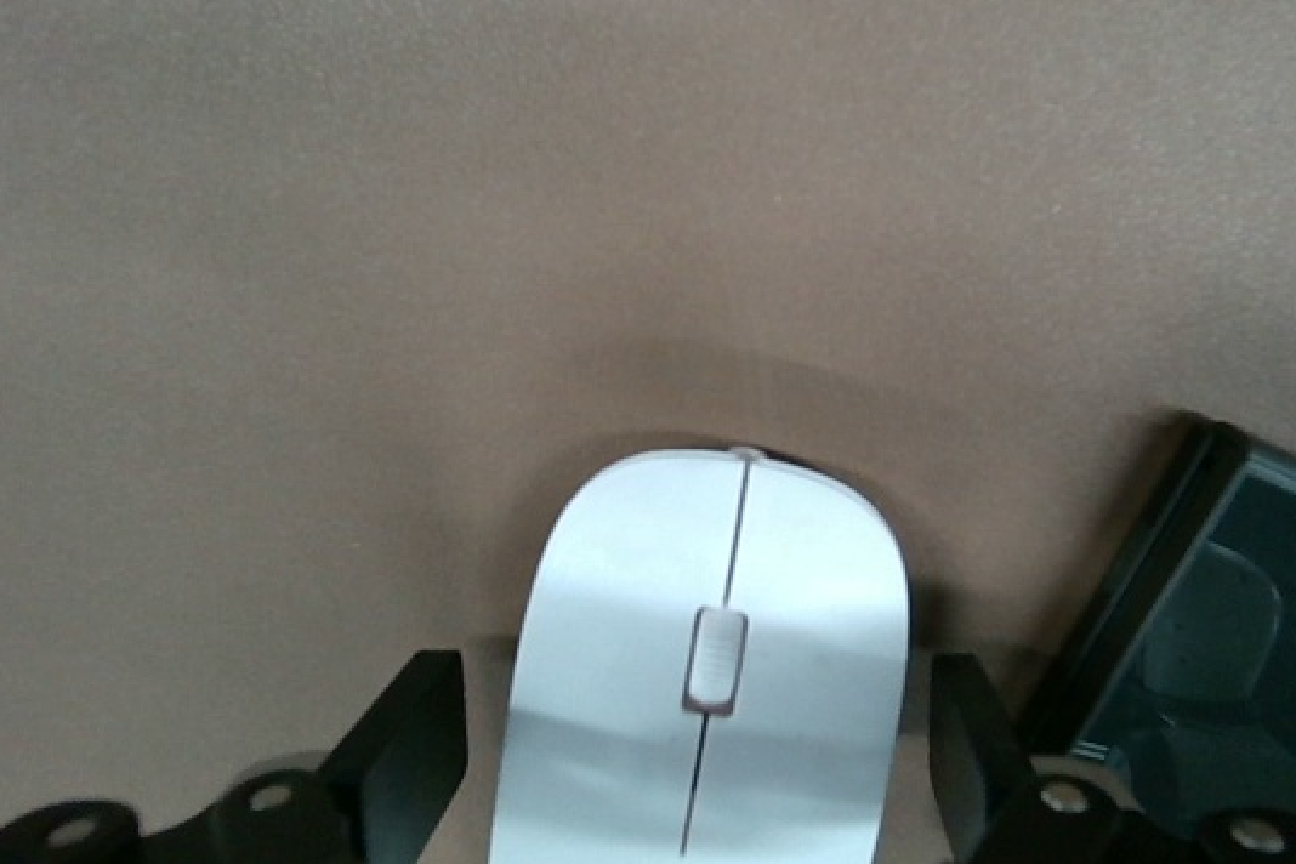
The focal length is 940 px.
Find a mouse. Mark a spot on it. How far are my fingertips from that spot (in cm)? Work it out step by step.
Where the fingertips would meet: pixel (698, 737), depth: about 16.4 cm
Mouse: pixel (705, 705), depth: about 13.5 cm
Ahead = object depth - fingertip depth = 13.5 - 16.4 = -2.9 cm
Right of the fingertips: about 0.3 cm
Down from the fingertips: about -1.6 cm
Straight-line distance = sqrt(ahead^2 + right^2 + down^2) = sqrt((-2.9)^2 + 0.3^2 + (-1.6)^2) = 3.3 cm
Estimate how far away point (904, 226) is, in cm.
13.6
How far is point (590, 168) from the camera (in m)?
0.135
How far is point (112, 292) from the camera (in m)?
0.140
